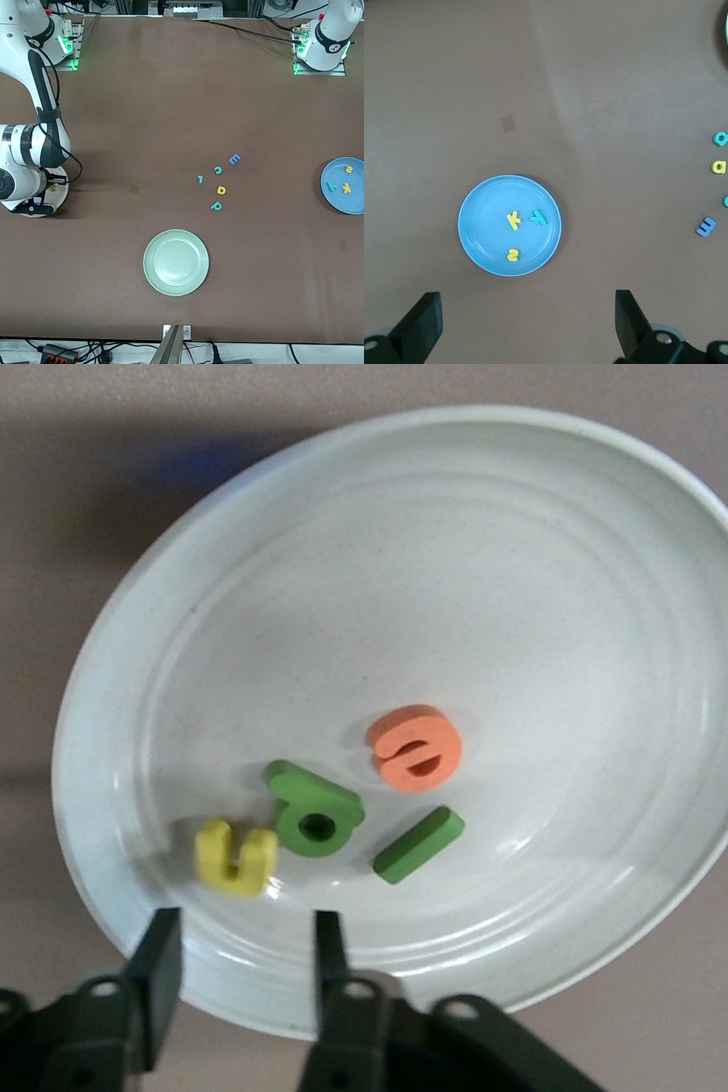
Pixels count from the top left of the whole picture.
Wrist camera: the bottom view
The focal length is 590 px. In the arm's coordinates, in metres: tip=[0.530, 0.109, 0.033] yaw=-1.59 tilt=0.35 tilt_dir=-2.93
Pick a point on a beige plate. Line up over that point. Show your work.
Beige plate: pixel (650, 563)
Going straight down, the gripper lands at: (247, 888)
Offset right in the picture ≈ 0.107 m
Offset up in the picture ≈ 0.097 m
Picture right, in the arm's axes = (cos(yaw), sin(yaw)) = (cos(-1.59), sin(-1.59)) = (-0.019, -1.000)
Picture up, in the arm's axes = (-sin(yaw), cos(yaw)) = (1.000, -0.019)
Move = offset right × picture right + offset up × picture up = 0.107 × (-0.019, -1.000) + 0.097 × (1.000, -0.019) = (0.095, -0.109) m
Goal = tip + move = (0.530, 0.109) + (0.095, -0.109) = (0.625, 0.000) m
Length of the move = √(0.095² + (-0.109)²) = 0.145 m
Lined up before moving (within 0.02 m)? 0.145 ≥ 0.02, so no
